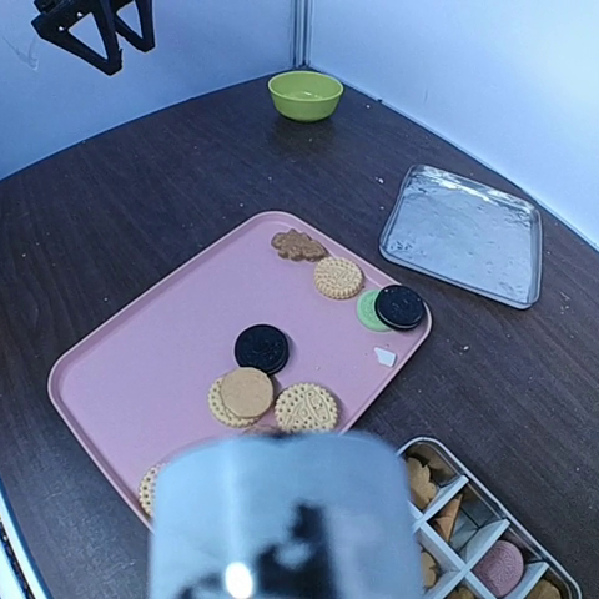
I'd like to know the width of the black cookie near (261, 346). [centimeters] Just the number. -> 4.7
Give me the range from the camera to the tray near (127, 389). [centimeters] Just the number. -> 33.9
